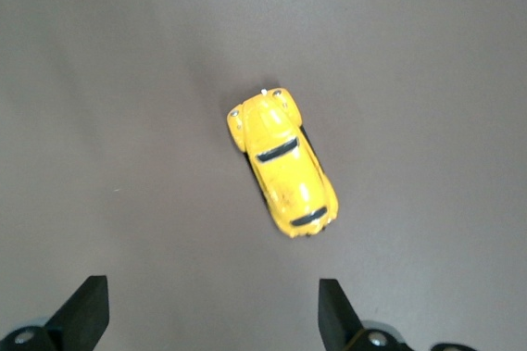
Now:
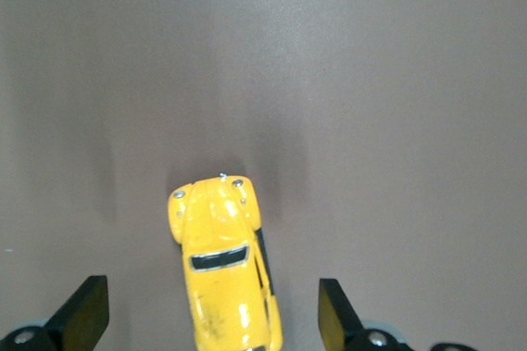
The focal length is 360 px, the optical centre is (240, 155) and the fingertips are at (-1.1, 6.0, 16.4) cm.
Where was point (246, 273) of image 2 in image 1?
[301, 156]
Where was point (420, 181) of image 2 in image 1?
[422, 56]
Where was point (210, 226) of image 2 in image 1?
[265, 130]
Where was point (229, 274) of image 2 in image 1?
[288, 159]
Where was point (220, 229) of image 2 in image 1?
[273, 129]
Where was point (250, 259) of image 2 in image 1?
[301, 146]
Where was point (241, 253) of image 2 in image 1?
[293, 143]
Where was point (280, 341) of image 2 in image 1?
[336, 203]
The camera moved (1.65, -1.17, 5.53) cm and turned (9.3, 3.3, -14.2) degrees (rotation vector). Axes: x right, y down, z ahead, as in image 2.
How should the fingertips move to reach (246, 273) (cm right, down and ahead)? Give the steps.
Match in image 1: (301, 156)
Lens distortion: small
Without the rotation = (301, 156) rotated by (-9.3, -3.3, 14.2) degrees = (271, 227)
Disparity in y = 227 - 273 = -46 px
Pixels from centre = 227 - 155 = 72 px
Depth = (focal length * move down - pixels from centre * move ahead) / disparity = (360 * (-1.17) - 72 * 5.53) / (-46) = (-421.2 - 398.16) / (-46) = -819.36 / (-46) = 17.8 cm
Right of the camera = (x - centre x) * depth / focal length = (246 - 240) * 17.8 / 360 = 0.3 cm
Down from the camera = (y - centre y) * depth / focal length = (273 - 155) * 17.8 / 360 = 5.8 cm
From the fingertips = (right, down, depth) - fingertips = (0.3, 5.8, 17.8) - (-1.1, 6.0, 16.4) = (1.4, -0.2, 1.4) cm
Would the fingertips close on that exact spot? maybe
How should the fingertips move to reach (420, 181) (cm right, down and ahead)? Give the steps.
Match in image 1: (422, 56)
Lens distortion: small
Without the rotation = (422, 56) rotated by (-9.3, -3.3, 14.2) degrees = (404, 160)
Disparity in y = 160 - 181 = -21 px
Pixels from centre = 160 - 155 = 5 px
Depth = (focal length * move down - pixels from centre * move ahead) / disparity = (360 * (-1.17) - 5 * 5.53) / (-21) = (-421.2 - 27.65) / (-21) = -448.85 / (-21) = 21.4 cm
Right of the camera = (x - centre x) * depth / focal length = (420 - 240) * 21.4 / 360 = 10.7 cm
Down from the camera = (y - centre y) * depth / focal length = (181 - 155) * 21.4 / 360 = 1.5 cm
From the fingertips = (right, down, depth) - fingertips = (10.7, 1.5, 21.4) - (-1.1, 6.0, 16.4) = (11.8, -4.5, 5.0) cm
Would the fingertips close on that exact spot? no
